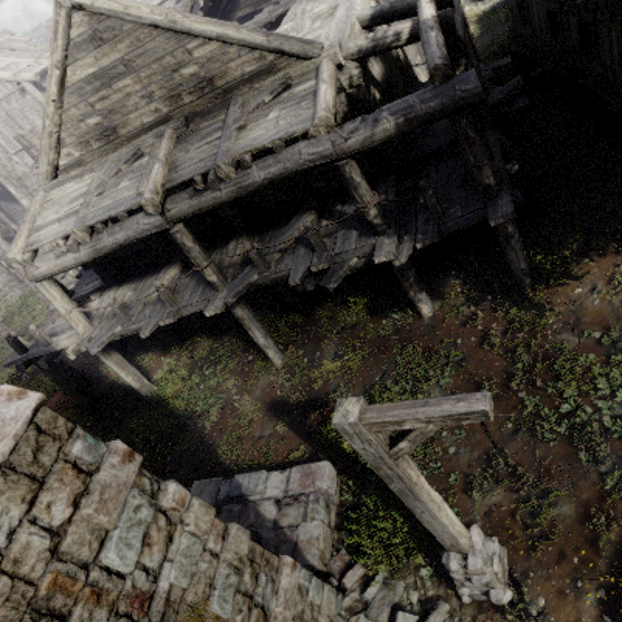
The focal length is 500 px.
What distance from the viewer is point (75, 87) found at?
12308 mm

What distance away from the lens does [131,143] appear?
1287 cm

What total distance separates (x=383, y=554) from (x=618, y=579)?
12.4 ft

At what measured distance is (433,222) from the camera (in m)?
10.1

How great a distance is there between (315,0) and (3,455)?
16403 millimetres

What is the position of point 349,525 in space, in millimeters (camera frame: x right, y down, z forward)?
(793, 4078, 9491)

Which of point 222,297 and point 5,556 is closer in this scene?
point 5,556

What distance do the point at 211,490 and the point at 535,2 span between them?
55.4 feet

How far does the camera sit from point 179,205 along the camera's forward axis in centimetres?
1118

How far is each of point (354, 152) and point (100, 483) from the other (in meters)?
7.01

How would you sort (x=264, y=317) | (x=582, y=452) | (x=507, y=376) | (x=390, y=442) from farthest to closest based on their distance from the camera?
(x=264, y=317)
(x=507, y=376)
(x=582, y=452)
(x=390, y=442)

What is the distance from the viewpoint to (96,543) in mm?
5105

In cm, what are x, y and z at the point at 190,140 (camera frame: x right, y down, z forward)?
(-268, -392, 1182)

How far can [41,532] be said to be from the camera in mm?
4709

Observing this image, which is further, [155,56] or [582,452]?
[155,56]

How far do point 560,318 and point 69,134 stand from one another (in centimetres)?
1255

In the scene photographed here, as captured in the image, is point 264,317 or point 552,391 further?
point 264,317

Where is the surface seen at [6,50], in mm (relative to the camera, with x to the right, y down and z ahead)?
(-20322, -17765, 36718)

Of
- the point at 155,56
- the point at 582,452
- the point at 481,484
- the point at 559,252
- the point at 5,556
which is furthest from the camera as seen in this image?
the point at 155,56

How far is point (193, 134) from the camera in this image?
39.1 feet

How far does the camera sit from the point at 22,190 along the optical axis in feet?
83.1

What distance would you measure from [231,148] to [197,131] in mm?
1859

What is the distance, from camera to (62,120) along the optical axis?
42.7 ft
